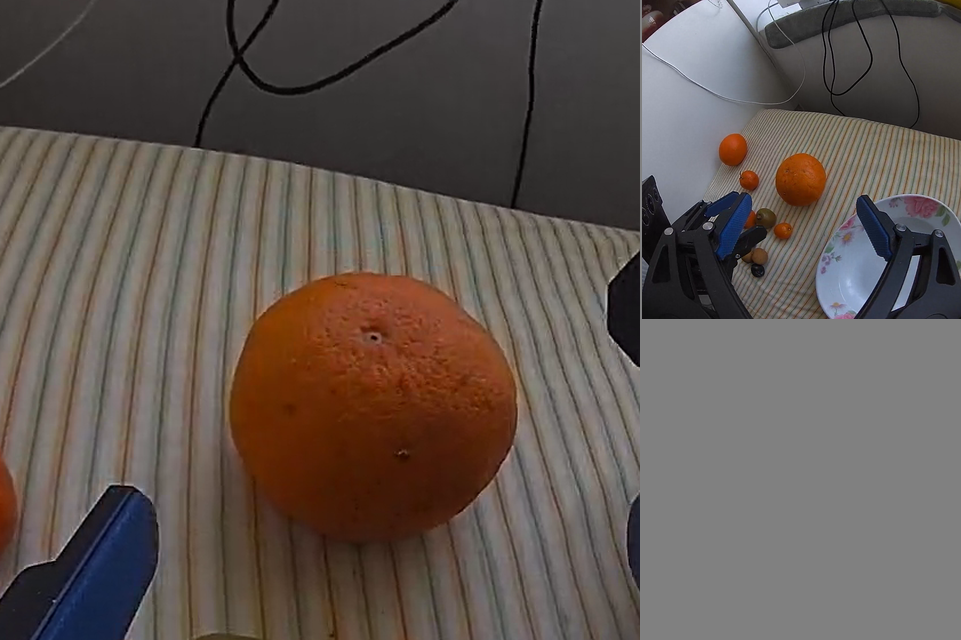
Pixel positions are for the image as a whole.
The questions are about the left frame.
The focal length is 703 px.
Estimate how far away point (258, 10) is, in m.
0.356
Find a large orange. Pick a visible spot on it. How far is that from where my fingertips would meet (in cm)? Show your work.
Where the fingertips would meet: pixel (392, 486), depth ~ 13.1 cm
Large orange: pixel (372, 404), depth ~ 16.0 cm
Forward = object depth - fingertip depth = 16.0 - 13.1 = 2.9 cm
Right of the fingertips ~ -0.5 cm
Down from the fingertips ~ -1.2 cm
Straight-line distance = sqrt(forward**2 + right**2 + down**2) = sqrt(2.9**2 + (-0.5)**2 + (-1.2)**2) = 3.2 cm
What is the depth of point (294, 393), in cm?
16.2
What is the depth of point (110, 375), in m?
0.200
